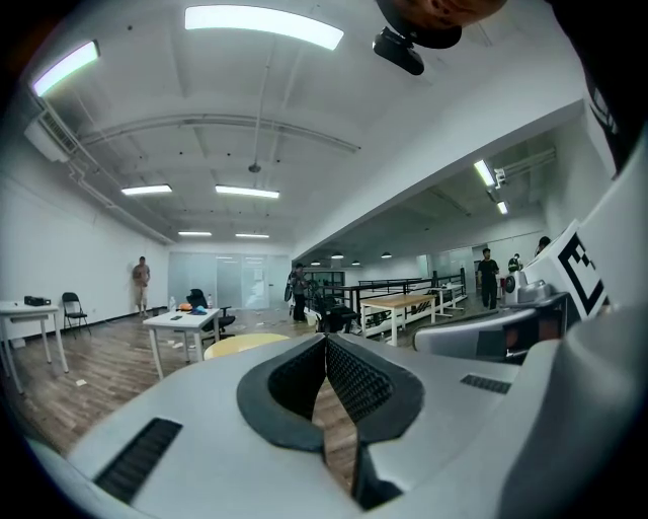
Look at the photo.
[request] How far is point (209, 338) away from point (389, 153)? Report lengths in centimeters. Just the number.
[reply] 428
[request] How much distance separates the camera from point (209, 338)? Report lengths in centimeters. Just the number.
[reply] 227
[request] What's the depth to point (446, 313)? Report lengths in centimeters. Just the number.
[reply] 356
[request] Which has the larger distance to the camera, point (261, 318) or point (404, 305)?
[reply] point (261, 318)
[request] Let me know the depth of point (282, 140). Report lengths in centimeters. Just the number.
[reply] 237
